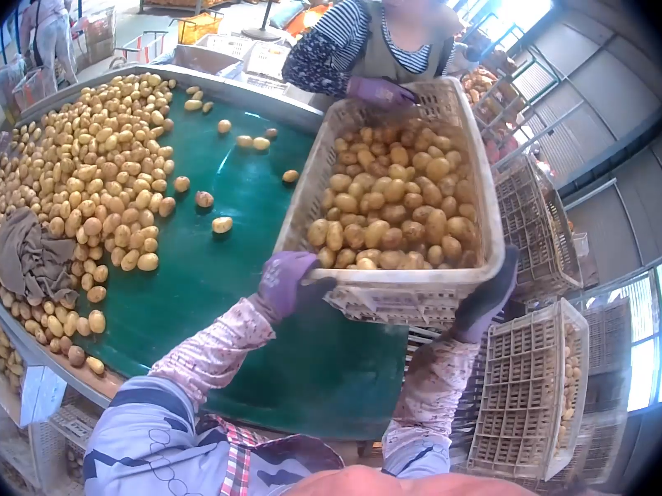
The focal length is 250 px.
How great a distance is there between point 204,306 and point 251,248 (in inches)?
7.25

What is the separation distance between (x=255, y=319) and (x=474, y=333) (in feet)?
0.976

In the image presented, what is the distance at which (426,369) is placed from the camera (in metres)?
0.330

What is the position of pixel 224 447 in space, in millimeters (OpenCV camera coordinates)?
(-108, 208, 186)

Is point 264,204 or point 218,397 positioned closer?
point 218,397

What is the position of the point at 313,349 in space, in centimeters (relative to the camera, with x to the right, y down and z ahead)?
(-3.7, 22.8, 53.6)

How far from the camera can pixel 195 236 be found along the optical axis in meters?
0.555

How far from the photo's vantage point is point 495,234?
0.893ft

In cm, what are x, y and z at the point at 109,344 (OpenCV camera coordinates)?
(-47.9, 20.9, 36.4)

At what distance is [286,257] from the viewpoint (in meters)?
0.365

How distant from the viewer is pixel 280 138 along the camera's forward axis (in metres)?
0.730

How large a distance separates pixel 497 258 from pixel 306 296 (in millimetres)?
404

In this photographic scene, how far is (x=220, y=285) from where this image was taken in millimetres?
535

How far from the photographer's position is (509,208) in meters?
0.809

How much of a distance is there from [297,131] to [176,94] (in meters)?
0.489

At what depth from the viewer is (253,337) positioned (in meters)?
0.342

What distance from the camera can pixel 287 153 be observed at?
0.724m

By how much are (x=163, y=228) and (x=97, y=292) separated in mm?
235

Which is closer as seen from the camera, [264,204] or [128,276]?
[128,276]

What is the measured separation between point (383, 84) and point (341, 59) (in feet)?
0.430
